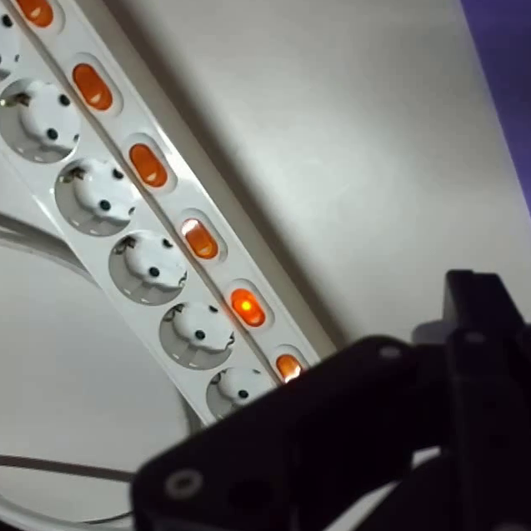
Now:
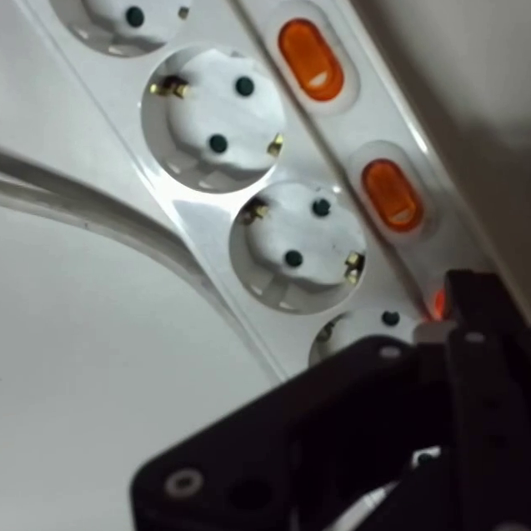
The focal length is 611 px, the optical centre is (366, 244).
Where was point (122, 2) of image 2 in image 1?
[45, 126]
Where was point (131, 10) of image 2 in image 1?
[50, 130]
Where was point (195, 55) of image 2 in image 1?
[87, 159]
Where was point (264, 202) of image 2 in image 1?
[134, 238]
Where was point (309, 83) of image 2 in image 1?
[147, 178]
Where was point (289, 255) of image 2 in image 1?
[151, 270]
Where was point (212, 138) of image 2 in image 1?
[101, 202]
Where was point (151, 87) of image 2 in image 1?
[60, 178]
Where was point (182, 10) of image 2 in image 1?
[76, 136]
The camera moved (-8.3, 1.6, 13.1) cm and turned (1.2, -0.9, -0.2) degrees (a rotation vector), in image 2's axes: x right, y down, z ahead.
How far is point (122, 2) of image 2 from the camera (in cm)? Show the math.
In image 1: (45, 126)
Lens distortion: small
Without the rotation = (45, 126) rotated by (-1.2, 0.9, 0.2) degrees = (59, 139)
Disparity in y = 139 - 2 = 137 px
Pixels from centre = 139 - 244 = -105 px
Depth = (focal length * move down - pixels from centre * move ahead) / disparity = (611 * 1.6 - (-105) * 13.1) / 137 = (977.6 - (-1375.5)) / 137 = 2353.1 / 137 = 17.2 cm
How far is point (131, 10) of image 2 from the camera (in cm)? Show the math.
In image 1: (50, 130)
Lens distortion: small
Without the rotation = (50, 130) rotated by (-1.2, 0.9, 0.2) degrees = (64, 143)
Disparity in y = 143 - 10 = 133 px
Pixels from centre = 143 - 244 = -101 px
Depth = (focal length * move down - pixels from centre * move ahead) / disparity = (611 * 1.6 - (-101) * 13.1) / 133 = (977.6 - (-1323.1)) / 133 = 2300.7 / 133 = 17.3 cm
